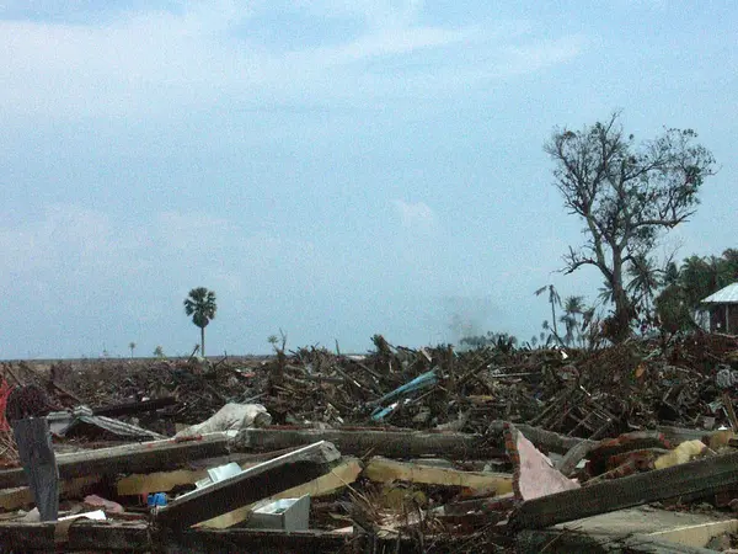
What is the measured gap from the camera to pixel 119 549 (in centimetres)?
531

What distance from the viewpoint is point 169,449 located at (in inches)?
295

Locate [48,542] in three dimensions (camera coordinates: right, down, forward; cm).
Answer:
(-184, 152, 554)

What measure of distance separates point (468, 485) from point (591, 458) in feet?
2.82

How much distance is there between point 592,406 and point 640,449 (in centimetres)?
388

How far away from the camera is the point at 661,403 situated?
11.7 meters

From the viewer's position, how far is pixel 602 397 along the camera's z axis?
1016cm

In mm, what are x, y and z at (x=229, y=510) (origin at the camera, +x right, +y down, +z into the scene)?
(-715, 1194, 4941)

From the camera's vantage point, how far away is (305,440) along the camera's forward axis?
779 cm

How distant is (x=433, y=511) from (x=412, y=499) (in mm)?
197

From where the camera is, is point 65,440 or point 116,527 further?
point 65,440

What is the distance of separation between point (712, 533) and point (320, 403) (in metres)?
8.04

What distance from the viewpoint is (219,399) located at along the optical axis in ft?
51.2

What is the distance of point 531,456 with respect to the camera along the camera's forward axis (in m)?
4.83

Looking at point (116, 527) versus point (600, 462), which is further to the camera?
point (600, 462)

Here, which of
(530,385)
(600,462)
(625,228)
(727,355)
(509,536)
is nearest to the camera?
(509,536)

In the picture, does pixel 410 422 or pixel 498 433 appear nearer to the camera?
pixel 498 433

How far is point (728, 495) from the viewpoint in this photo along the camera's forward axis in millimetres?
5223

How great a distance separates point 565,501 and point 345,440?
396cm

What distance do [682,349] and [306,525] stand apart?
1051cm

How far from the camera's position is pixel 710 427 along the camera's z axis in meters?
10.6

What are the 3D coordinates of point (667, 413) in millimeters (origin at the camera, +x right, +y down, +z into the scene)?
(3610, 1645, 11672)

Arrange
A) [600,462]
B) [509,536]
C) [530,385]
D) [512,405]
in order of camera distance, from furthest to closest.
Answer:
[530,385] > [512,405] > [600,462] > [509,536]
